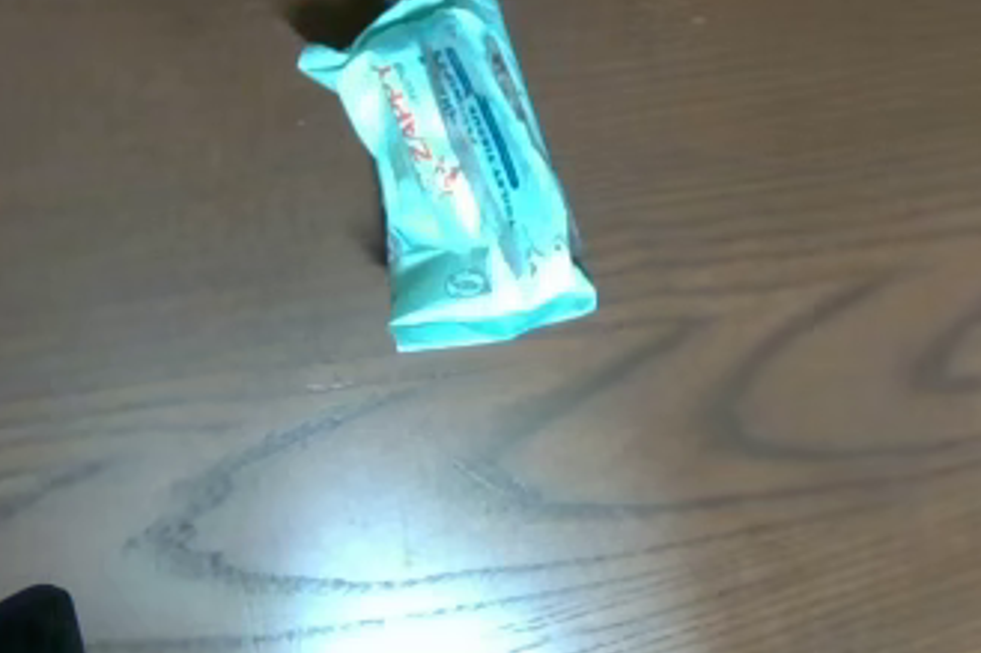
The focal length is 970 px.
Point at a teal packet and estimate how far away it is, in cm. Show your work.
Location: (448, 162)
Endpoints: (389, 6), (504, 338)
Apparent size = sqrt((504 - 389)^2 + (338 - 6)^2) = 351 px
Physical size: about 11.4 cm
Distance = focal length * physical size / apparent size = 970 * 11.4 / 351 = 31.5 cm
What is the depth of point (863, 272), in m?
0.395
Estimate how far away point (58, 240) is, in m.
0.316
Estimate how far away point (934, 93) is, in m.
0.395
